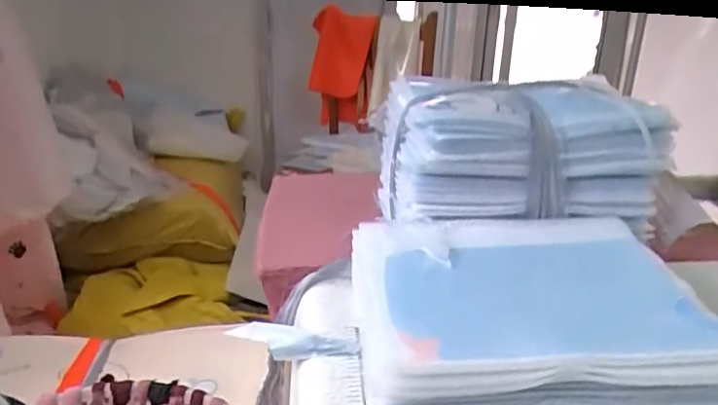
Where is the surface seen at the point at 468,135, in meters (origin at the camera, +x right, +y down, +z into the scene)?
(0.095, -0.058, 0.499)

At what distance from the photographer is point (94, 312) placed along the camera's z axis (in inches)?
58.26

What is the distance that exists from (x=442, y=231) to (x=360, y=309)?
0.093 meters

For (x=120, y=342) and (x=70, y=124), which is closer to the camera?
(x=120, y=342)

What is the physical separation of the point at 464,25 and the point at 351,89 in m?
0.510

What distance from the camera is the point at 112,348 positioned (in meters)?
1.237

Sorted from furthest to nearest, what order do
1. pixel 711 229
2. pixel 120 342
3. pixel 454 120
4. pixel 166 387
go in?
pixel 120 342 → pixel 166 387 → pixel 711 229 → pixel 454 120

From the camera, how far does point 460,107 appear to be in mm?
498

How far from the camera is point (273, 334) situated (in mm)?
444

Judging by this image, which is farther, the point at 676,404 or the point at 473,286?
the point at 473,286

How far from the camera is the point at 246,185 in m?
2.149

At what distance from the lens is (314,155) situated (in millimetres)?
2022

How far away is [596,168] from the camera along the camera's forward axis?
515mm

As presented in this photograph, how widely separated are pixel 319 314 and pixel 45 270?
120.1 cm

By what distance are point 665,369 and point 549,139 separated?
0.219 meters

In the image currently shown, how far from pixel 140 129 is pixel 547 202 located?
138.4 centimetres

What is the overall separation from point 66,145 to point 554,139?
125.2 centimetres

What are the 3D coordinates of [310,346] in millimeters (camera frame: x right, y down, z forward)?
(-36, 108, 436)

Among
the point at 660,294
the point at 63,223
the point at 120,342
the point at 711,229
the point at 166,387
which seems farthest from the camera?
the point at 63,223

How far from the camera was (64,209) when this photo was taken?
4.836ft

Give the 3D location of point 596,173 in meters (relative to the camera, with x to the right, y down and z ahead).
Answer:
(0.213, -0.026, 0.517)

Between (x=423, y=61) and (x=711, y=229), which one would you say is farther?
(x=423, y=61)

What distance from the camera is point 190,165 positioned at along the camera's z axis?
1.873 meters
